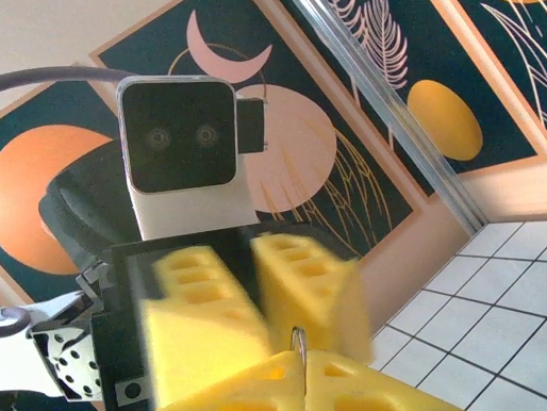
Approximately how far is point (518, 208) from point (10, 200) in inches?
36.02

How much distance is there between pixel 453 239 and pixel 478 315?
0.995 ft

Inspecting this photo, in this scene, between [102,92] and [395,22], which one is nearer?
[395,22]

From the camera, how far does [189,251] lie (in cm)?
14.9

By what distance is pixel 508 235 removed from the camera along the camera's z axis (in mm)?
736

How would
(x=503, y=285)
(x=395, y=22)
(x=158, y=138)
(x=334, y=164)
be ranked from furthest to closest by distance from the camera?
(x=334, y=164) → (x=395, y=22) → (x=503, y=285) → (x=158, y=138)

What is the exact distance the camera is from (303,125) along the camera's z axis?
847mm

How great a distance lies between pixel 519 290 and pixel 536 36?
34.8 cm

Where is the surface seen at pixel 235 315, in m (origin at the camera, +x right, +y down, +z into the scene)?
(-0.009, 0.027, 0.102)

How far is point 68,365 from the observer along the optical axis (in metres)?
0.262

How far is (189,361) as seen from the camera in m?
0.098

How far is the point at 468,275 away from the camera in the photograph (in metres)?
0.720

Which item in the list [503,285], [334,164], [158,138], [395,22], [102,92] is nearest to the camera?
[158,138]

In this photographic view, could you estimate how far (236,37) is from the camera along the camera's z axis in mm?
834

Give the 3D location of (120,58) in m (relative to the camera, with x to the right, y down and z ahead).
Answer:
(-0.278, -0.269, 0.789)

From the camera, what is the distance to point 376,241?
0.855 meters

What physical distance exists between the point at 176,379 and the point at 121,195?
0.150 m

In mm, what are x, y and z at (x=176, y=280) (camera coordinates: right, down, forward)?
(-29, 22, 126)

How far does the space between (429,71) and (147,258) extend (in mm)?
716

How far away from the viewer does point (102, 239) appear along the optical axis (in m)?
0.228

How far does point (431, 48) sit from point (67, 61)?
63.4 centimetres

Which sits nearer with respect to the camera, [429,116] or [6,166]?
[6,166]

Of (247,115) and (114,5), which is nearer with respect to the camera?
(247,115)
